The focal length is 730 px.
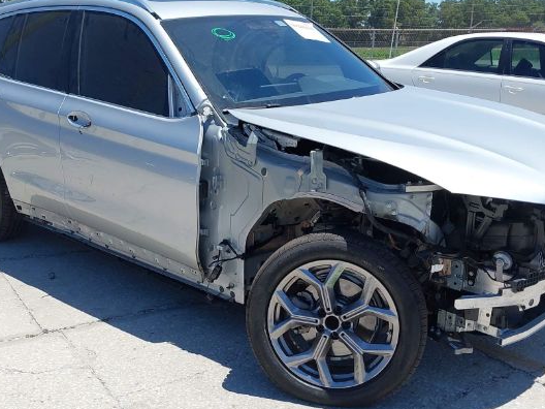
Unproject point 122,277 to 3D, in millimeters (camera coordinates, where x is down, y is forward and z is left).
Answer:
(531, 5236, 1095)

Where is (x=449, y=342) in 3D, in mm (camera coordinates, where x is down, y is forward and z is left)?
(655, 3504, -838)

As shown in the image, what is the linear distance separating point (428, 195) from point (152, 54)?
6.31 feet

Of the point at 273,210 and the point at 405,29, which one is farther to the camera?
the point at 405,29

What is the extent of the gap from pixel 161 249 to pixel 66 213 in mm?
1018

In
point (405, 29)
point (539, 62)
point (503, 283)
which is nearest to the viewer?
point (503, 283)

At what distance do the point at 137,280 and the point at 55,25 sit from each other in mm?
1893

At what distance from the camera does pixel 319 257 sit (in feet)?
11.3

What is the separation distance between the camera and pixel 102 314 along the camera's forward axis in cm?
460

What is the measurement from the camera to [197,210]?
387 cm

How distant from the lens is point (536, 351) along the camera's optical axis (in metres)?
4.27

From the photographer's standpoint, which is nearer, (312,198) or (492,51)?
(312,198)

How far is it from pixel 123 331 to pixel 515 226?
7.73 feet

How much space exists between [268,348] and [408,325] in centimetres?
72

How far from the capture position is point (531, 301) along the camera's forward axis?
11.1 feet

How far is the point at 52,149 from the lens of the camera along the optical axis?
4.76 m

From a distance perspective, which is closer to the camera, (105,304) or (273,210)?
(273,210)

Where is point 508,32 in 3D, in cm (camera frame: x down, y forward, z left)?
(-224, 973, -307)

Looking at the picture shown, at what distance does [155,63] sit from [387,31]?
70.2ft

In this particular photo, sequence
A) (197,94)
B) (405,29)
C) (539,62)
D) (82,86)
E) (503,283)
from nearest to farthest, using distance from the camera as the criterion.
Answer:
(503,283) → (197,94) → (82,86) → (539,62) → (405,29)

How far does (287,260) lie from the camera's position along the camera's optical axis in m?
3.50

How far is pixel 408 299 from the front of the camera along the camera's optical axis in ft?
10.7

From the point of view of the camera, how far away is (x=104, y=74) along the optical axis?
454cm
